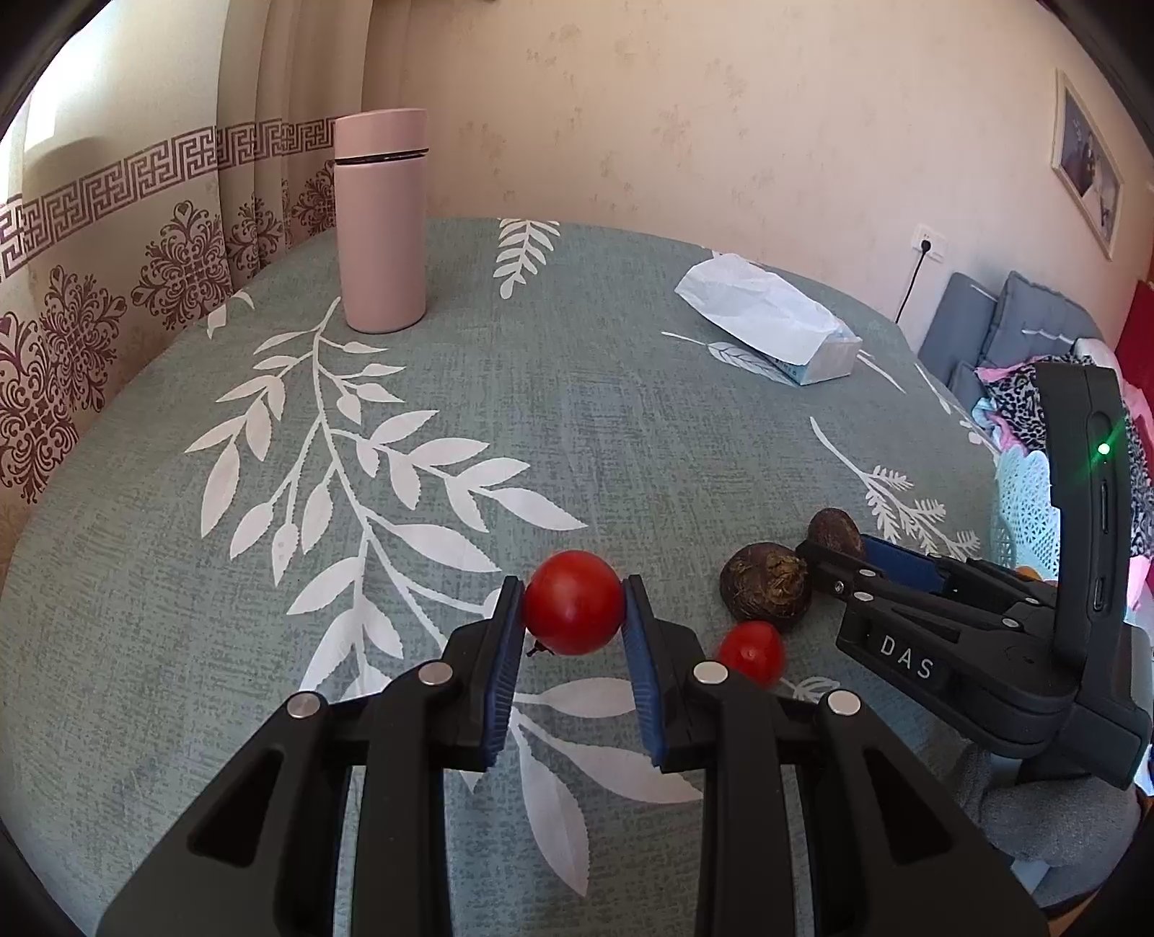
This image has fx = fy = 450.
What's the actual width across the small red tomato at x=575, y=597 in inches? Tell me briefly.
Looks like 1.0in.
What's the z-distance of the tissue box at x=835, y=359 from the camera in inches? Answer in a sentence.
Its depth is about 12.3in.
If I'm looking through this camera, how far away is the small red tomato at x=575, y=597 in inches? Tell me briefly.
4.2in or so.
